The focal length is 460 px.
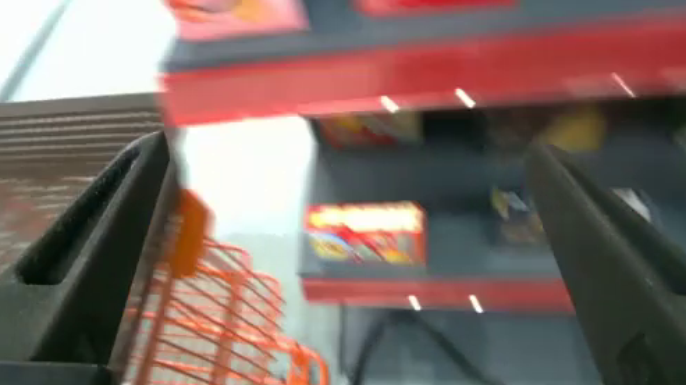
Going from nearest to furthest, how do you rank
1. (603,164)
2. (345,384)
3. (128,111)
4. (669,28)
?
(669,28) → (128,111) → (603,164) → (345,384)

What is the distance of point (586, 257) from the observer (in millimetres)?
101

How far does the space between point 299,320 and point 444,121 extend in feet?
1.768

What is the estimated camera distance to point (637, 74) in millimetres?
271

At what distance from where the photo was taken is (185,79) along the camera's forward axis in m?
0.297

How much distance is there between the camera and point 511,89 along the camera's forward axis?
0.283 meters

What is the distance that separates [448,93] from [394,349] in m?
0.744

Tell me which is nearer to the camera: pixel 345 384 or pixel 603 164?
pixel 603 164

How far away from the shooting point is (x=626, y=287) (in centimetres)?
8.8

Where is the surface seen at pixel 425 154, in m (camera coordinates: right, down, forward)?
(0.124, -0.057, 0.700)

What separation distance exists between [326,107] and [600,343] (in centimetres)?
22.9

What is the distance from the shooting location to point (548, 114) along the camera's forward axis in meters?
0.612

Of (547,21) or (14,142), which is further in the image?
(14,142)

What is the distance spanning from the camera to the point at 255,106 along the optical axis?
0.304 m

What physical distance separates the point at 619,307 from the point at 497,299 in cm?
57.4

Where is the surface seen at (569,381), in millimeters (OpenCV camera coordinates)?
(405, 338, 862)

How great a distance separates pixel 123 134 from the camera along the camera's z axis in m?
0.395
